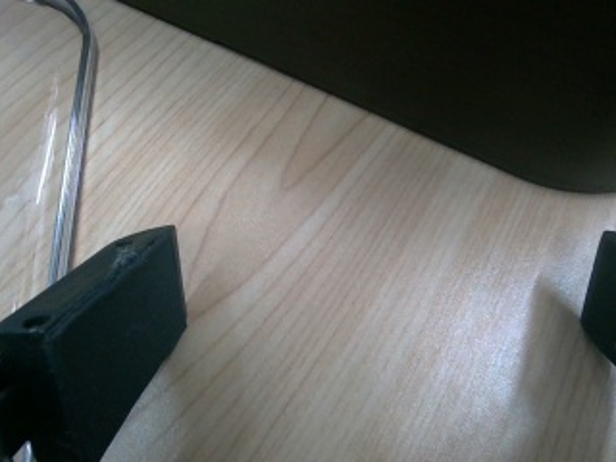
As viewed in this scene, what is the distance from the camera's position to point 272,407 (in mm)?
88

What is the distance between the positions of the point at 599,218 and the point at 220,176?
0.326 ft

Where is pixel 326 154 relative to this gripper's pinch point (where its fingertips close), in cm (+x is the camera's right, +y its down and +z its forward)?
(-1.4, -2.8, 0.2)

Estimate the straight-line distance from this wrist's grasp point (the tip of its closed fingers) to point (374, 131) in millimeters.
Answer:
36

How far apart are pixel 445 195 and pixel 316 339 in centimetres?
4.9

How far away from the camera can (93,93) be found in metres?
0.130

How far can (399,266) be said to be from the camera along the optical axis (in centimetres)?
9.9

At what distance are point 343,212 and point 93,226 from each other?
6.3 cm

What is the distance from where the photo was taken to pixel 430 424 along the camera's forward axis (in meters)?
0.084

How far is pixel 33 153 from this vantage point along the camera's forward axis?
0.121 meters

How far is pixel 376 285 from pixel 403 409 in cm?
2.7

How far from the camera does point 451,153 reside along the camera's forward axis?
4.39 inches

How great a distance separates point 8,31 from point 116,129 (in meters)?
0.059

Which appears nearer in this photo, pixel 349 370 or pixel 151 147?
pixel 349 370

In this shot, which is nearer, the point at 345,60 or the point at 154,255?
the point at 154,255

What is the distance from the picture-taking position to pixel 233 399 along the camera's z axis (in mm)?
90

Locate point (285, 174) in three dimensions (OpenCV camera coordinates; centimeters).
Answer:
(-0.6, -1.5, 11.3)

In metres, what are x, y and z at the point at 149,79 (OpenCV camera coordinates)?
(-0.048, -0.046, 0.131)

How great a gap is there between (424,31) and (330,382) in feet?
0.254

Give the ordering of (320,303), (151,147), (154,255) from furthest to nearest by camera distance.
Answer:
(151,147), (320,303), (154,255)

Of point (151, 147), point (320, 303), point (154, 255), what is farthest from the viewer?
point (151, 147)

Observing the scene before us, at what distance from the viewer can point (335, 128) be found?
0.388 feet

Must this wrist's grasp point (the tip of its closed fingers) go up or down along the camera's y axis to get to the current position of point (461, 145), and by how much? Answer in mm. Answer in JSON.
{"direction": "up", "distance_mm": 30}

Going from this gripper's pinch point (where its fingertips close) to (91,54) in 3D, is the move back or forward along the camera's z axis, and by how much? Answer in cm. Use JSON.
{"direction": "forward", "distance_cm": 2.4}

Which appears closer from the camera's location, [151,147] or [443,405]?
[443,405]

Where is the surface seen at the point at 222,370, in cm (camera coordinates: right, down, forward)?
(-1.8, 3.0, 9.2)

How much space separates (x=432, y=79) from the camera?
96 millimetres
